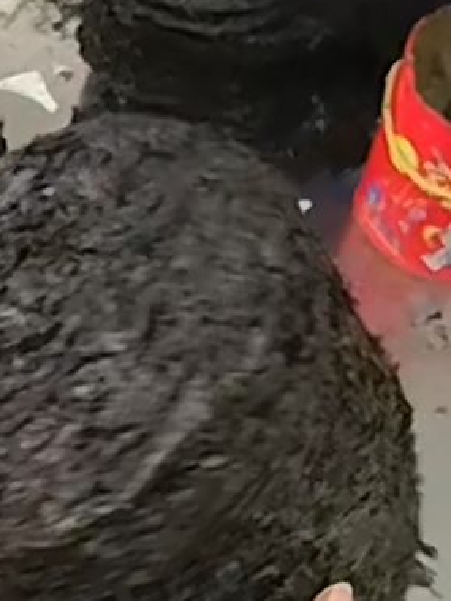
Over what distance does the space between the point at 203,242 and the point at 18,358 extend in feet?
0.265

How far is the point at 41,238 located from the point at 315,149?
67.3 centimetres

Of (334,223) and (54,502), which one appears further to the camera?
(334,223)

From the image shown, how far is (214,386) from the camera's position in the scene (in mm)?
303

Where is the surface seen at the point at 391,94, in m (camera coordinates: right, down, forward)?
(0.139, -0.173, 0.840)

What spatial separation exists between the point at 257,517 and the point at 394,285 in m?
0.633

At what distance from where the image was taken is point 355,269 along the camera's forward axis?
977 mm

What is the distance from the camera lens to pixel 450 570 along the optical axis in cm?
75.9

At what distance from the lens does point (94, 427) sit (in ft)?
1.034

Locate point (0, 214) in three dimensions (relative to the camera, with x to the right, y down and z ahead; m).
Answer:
(-0.096, -0.037, 0.412)

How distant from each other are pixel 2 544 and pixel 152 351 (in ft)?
0.255

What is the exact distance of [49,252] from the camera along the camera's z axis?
0.384m

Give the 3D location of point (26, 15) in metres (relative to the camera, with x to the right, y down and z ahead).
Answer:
(-0.229, -0.328, 1.120)

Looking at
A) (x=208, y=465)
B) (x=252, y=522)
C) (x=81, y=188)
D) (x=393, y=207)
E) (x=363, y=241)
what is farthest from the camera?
(x=363, y=241)

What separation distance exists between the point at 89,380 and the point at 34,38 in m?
0.845

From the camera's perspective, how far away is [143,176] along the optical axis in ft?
1.258

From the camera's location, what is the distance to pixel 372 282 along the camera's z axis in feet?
3.175

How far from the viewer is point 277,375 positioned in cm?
31.2

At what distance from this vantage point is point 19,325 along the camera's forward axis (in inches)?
14.43

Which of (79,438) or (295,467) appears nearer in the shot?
(79,438)

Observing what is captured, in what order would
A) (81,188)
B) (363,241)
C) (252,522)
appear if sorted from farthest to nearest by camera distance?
(363,241), (81,188), (252,522)

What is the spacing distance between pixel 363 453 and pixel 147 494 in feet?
0.417

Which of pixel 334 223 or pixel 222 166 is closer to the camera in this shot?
pixel 222 166
